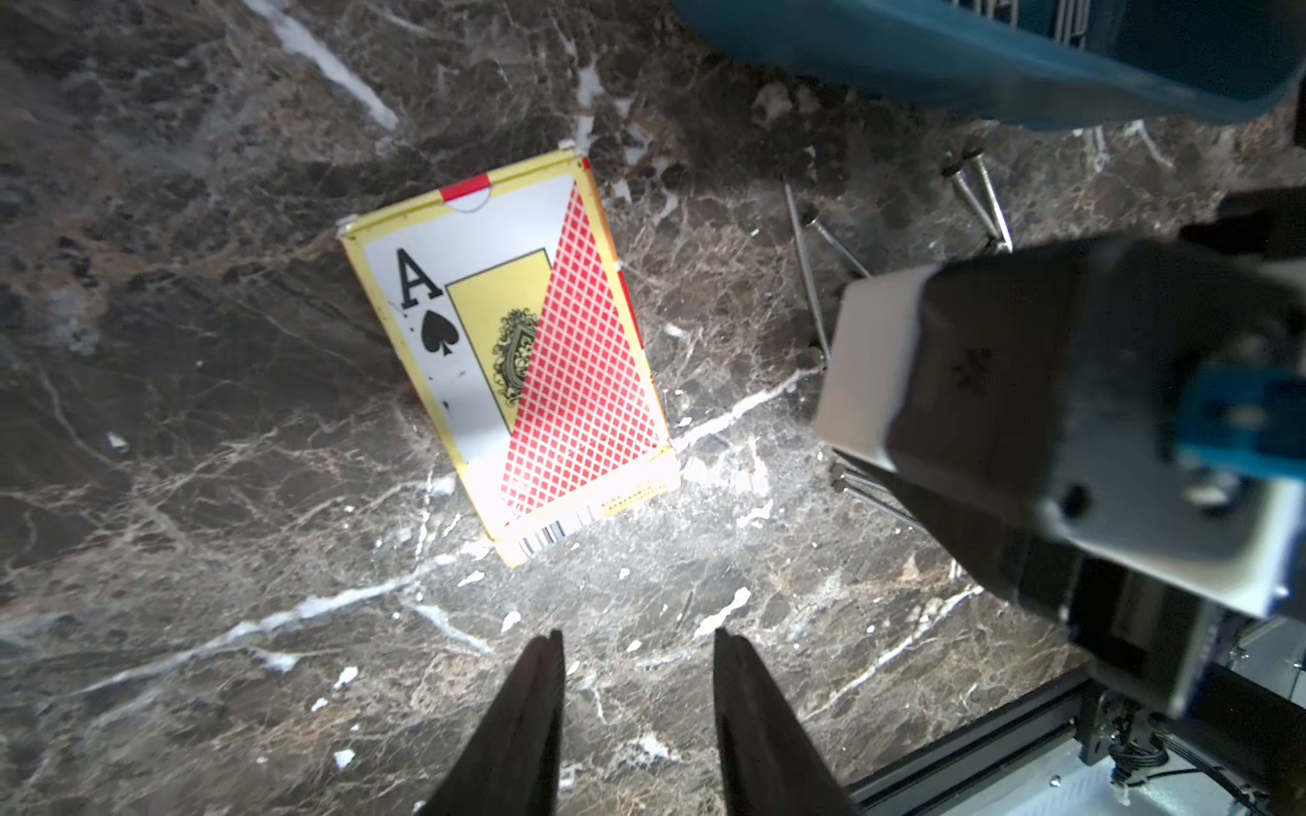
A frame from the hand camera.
In the real world, how wide is the playing-card box (metres)? Round it. Return JSON.
Answer: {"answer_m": 0.06}
Whats the length of the playing-card box
(in metres) Round it. Return JSON.
Answer: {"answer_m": 0.10}
Say the depth of the playing-card box. (in metres) Round it. Return JSON.
Answer: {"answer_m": 0.12}
